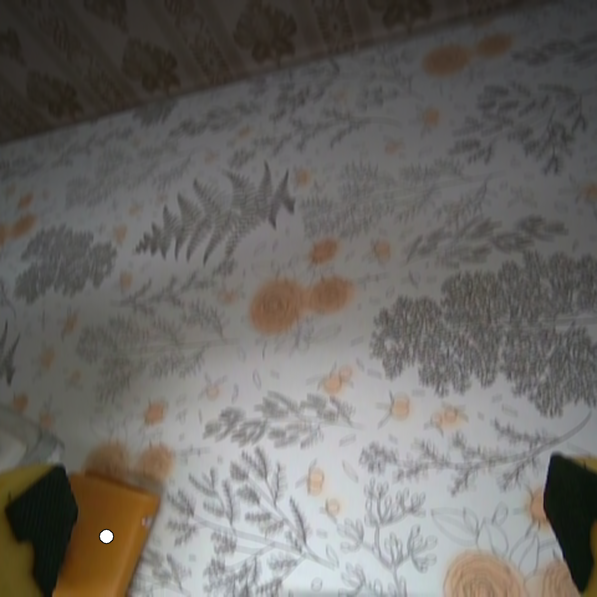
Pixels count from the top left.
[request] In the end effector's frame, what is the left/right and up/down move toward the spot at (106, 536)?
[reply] left by 12.6 cm / down by 19.6 cm
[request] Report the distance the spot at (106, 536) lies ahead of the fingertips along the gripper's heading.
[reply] 14.5 cm
